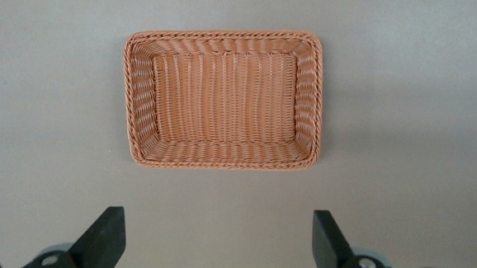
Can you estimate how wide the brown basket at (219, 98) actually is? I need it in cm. 24.3 cm
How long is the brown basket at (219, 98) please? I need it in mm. 344 mm
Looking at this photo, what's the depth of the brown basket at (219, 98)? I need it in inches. 24.5 in
